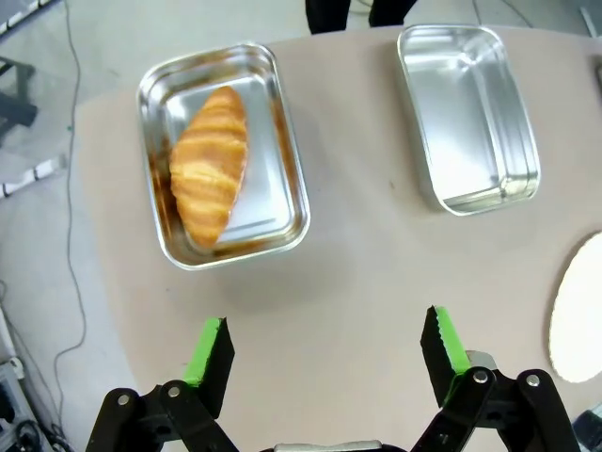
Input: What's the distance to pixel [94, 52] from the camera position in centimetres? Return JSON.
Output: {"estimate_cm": 116.1}
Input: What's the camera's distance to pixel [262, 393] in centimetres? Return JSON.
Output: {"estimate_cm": 33.9}
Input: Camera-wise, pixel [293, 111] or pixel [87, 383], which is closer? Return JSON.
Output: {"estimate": "pixel [293, 111]"}
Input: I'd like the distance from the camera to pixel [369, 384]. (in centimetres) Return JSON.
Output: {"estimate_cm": 34.4}
